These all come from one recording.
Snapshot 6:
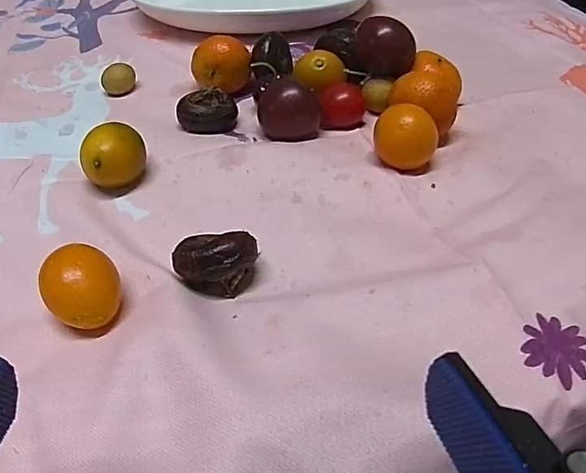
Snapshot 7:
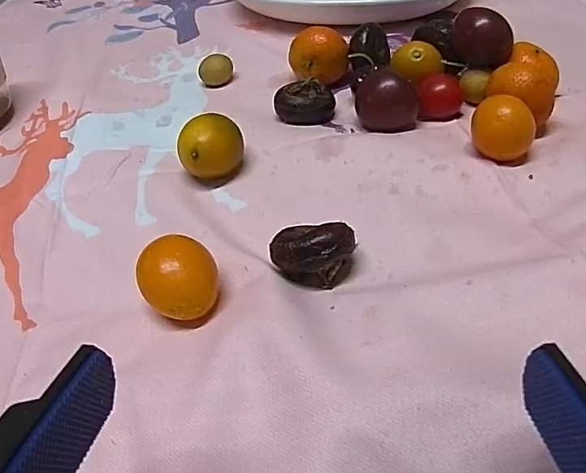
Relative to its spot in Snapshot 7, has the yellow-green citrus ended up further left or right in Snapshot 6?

left

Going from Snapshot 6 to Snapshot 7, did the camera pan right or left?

left

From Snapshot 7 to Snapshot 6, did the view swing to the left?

no

